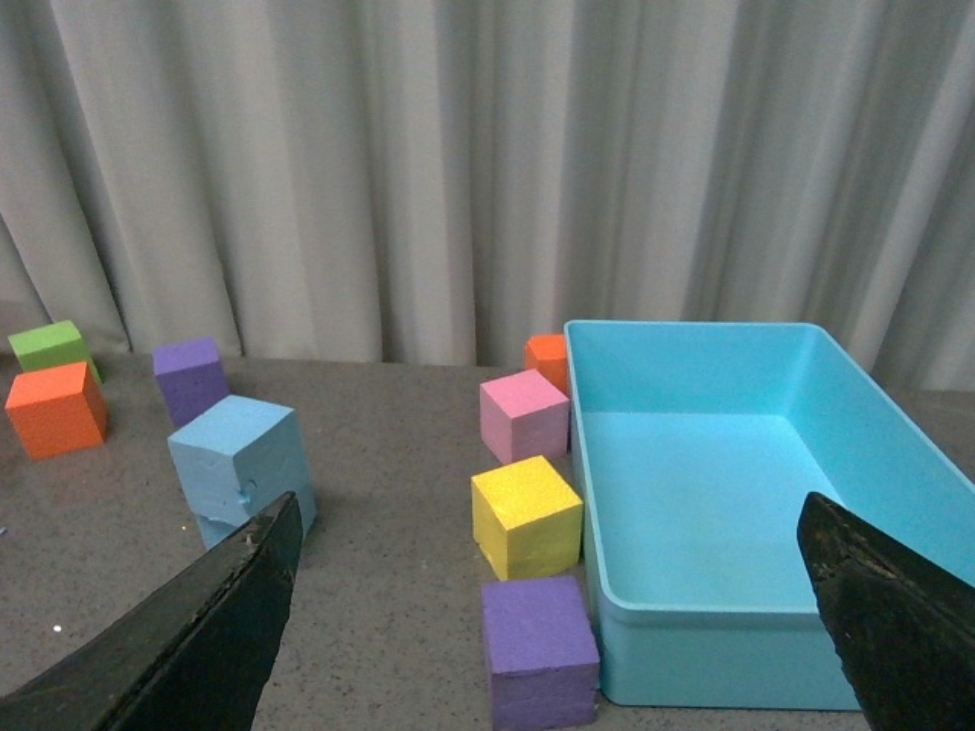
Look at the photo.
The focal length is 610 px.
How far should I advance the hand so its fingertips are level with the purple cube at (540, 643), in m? 0.132 metres
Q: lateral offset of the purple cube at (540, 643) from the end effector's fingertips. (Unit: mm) Right 19 millimetres
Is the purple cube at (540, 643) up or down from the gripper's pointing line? Down
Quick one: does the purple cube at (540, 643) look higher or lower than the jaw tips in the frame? Lower
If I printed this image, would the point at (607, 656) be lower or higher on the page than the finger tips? Lower
